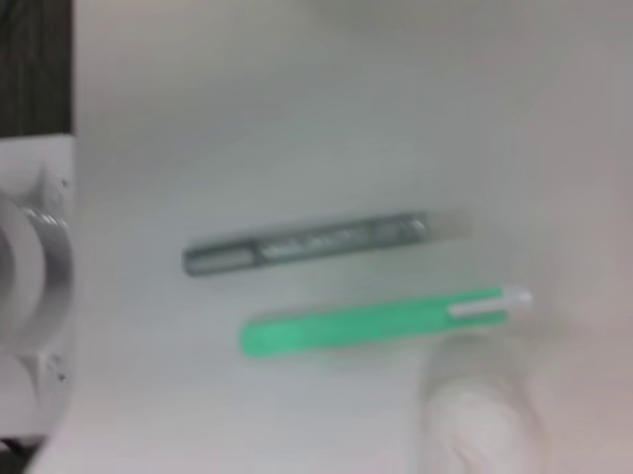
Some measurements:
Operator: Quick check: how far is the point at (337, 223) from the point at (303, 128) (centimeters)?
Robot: 4.9 centimeters.
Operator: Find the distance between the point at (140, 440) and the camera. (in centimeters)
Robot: 26.0 centimeters.
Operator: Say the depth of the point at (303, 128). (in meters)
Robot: 0.284 meters.
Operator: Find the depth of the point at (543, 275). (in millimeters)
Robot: 270 millimeters.
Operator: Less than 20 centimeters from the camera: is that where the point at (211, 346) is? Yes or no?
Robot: No.
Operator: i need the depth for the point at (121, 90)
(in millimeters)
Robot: 289 millimeters.
